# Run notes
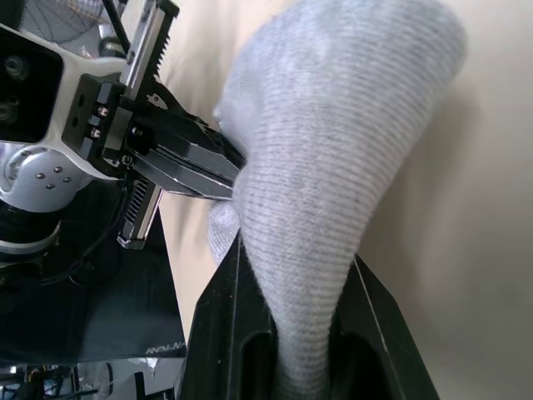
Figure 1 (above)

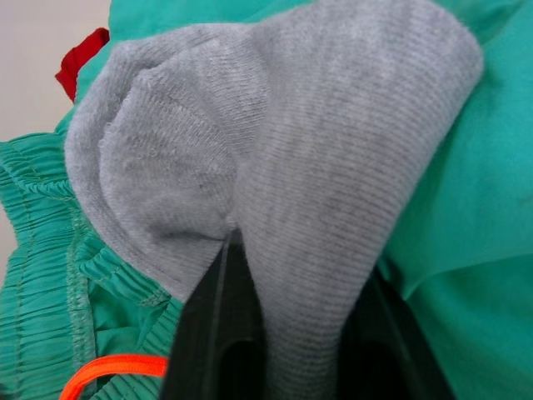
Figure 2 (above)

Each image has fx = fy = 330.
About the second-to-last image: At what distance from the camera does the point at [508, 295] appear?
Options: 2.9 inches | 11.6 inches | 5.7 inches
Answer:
2.9 inches
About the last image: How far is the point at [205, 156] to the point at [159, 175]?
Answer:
0.5 inches
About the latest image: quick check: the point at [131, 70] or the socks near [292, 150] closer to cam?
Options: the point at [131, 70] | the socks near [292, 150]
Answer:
the socks near [292, 150]
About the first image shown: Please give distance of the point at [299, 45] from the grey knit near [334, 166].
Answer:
1.0 inches
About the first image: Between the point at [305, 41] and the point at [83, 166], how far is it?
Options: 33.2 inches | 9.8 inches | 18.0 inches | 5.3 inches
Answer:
5.3 inches
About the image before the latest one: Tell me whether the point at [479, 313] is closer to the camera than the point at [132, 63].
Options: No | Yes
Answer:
Yes
